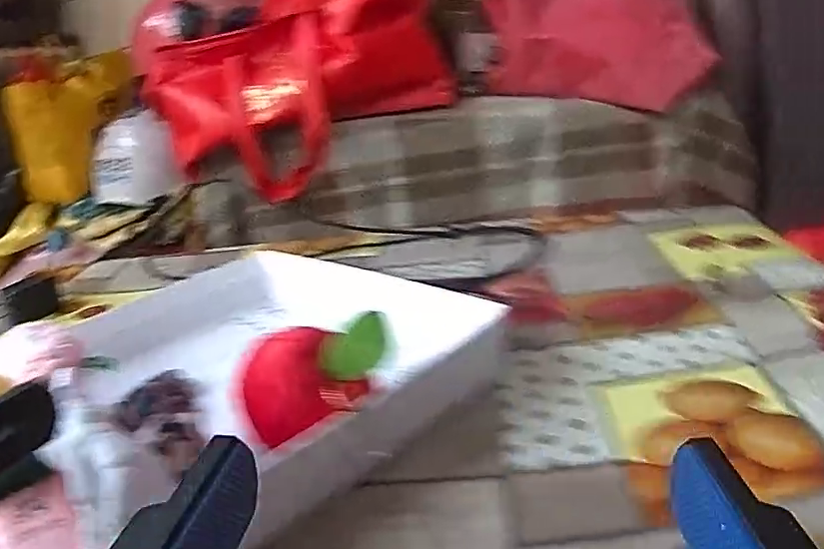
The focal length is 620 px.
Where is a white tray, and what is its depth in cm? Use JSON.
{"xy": [200, 323], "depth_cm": 45.5}
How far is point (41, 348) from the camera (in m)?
0.277
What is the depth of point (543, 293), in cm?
47.3
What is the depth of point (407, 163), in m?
0.767
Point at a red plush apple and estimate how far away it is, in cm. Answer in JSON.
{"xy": [300, 373], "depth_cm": 26.3}
